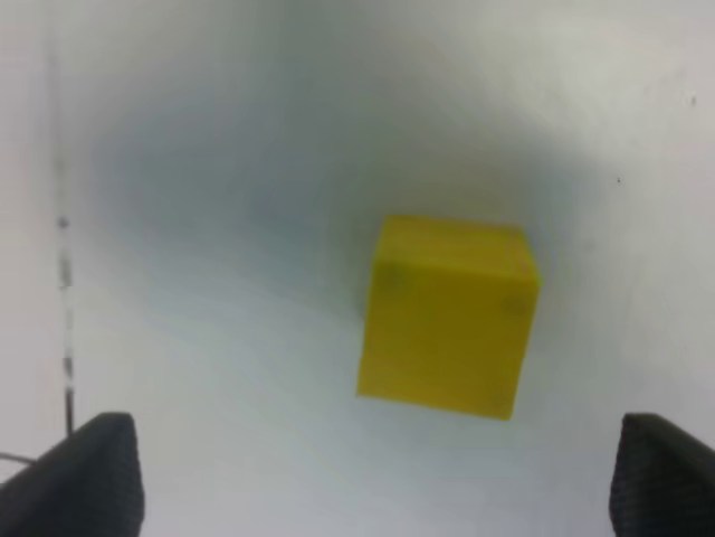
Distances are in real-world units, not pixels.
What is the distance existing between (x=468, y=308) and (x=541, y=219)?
0.142 feet

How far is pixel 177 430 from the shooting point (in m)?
0.242

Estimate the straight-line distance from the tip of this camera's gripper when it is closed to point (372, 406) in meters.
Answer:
0.104

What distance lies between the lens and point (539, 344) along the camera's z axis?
8.22 inches

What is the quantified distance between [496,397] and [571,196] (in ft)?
0.198

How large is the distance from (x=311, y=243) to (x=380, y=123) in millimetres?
42

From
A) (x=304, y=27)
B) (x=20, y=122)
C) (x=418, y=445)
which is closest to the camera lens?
(x=304, y=27)

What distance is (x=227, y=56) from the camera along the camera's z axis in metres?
0.187

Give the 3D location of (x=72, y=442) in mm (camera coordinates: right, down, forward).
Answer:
(-45, 26, 106)

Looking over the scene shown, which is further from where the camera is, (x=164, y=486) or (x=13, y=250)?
(x=164, y=486)

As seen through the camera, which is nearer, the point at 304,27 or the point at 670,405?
the point at 304,27

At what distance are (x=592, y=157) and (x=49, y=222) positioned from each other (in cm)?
16.5

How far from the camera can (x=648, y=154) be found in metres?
0.182

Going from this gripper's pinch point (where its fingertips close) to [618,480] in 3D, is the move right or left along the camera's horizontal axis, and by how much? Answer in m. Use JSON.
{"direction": "right", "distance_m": 0.042}

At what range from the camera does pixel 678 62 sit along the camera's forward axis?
0.172m

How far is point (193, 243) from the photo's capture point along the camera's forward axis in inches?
8.35

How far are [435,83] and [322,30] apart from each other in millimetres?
33

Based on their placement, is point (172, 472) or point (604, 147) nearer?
point (604, 147)

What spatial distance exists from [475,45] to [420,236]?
52 mm

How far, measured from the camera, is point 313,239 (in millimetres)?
206

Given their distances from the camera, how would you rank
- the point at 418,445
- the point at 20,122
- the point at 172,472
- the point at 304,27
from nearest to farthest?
1. the point at 304,27
2. the point at 20,122
3. the point at 418,445
4. the point at 172,472

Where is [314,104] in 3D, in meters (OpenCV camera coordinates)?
(-0.014, -0.047, 0.189)

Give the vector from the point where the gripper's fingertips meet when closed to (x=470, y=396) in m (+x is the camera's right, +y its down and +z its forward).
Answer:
(0.024, 0.002, 0.051)

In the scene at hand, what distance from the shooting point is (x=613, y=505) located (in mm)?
125

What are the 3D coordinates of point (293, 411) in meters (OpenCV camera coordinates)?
(-0.024, 0.047, 0.232)

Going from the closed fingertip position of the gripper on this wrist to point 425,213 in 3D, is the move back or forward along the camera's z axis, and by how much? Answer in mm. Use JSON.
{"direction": "forward", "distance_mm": 74}

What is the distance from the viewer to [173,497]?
255 millimetres
